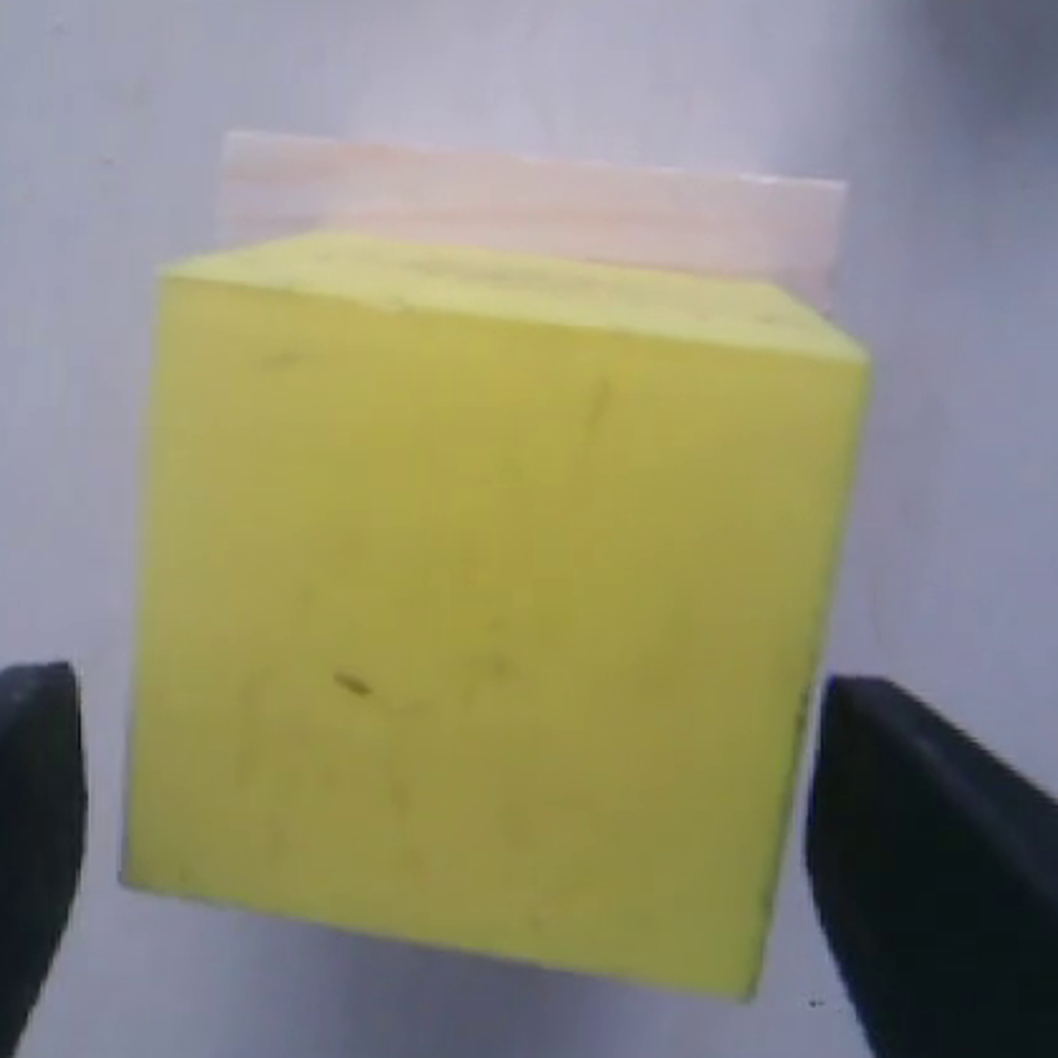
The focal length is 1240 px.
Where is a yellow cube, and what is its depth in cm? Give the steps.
Pixel: (493, 513)
Edges: (146, 547), (817, 650)
Size in the image = √((817 - 146)² + (650 - 547)²) = 679 px
Physical size ≈ 5.7 cm
Distance from the camera = focal length × physical size / size in the image = 1240 × 5.7 / 679 = 10.4 cm
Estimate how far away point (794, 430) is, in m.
0.10
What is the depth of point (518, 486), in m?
0.10
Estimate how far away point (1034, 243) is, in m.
0.22
